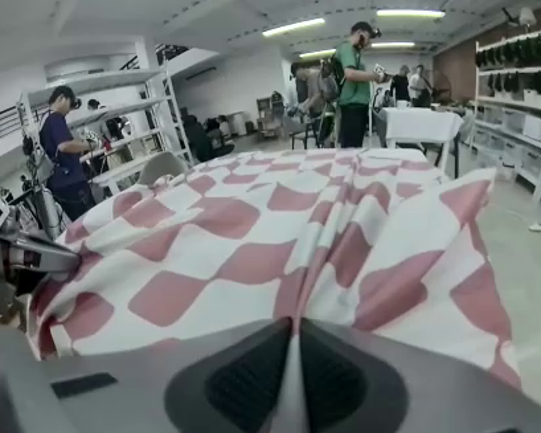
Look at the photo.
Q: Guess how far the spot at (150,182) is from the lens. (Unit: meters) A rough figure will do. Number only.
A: 1.37
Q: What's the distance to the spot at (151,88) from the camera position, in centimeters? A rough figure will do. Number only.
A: 278
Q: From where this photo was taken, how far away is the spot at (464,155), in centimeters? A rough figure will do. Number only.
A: 234
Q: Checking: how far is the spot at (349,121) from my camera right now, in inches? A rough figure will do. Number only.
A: 66
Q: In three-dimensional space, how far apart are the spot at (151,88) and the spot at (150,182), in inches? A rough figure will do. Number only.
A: 101
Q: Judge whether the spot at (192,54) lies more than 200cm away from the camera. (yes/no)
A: yes
